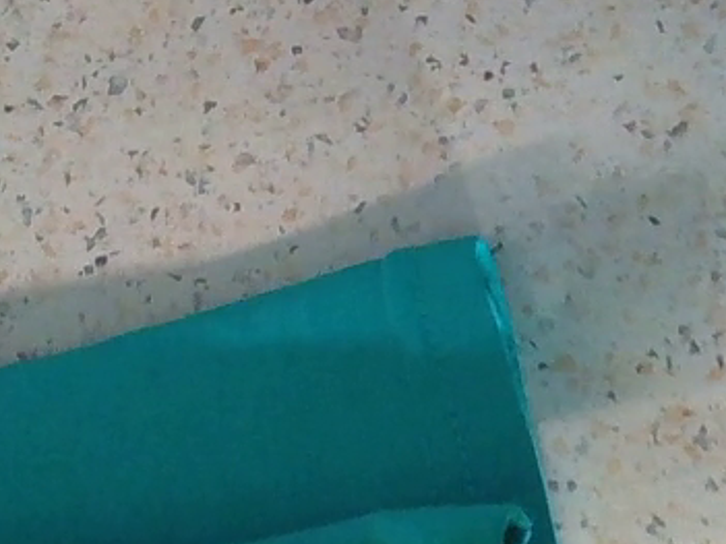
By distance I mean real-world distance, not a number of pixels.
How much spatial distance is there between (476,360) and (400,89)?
50 millimetres

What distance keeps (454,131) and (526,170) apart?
1.5cm

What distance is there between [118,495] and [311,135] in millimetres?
77

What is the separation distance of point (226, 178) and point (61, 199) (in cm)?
3.5

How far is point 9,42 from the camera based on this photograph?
0.558 feet

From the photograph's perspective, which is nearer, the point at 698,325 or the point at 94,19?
the point at 698,325

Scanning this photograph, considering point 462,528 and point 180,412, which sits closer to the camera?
point 462,528

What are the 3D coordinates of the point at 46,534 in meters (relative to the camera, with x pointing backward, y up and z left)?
(-0.164, -0.051, 0.061)

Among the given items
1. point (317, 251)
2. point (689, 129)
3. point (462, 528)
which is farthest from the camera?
point (317, 251)

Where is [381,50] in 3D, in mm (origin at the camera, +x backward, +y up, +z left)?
(-147, 39, -4)

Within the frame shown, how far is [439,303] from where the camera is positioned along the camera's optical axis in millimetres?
138

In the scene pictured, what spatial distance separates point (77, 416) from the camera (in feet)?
0.528

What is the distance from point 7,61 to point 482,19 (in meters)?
0.094

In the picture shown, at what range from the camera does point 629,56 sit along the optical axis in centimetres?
13.4

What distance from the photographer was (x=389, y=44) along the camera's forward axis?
14.6 cm

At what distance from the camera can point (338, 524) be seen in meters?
0.135

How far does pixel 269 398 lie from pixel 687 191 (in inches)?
3.23

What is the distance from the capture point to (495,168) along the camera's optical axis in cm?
14.2

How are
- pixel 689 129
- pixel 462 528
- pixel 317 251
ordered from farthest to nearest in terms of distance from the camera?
1. pixel 317 251
2. pixel 689 129
3. pixel 462 528

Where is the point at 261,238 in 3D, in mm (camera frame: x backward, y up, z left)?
(-156, 6, 18)

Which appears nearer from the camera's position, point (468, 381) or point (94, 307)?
point (468, 381)

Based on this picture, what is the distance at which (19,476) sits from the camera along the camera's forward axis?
0.166 m

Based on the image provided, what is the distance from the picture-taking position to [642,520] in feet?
0.449
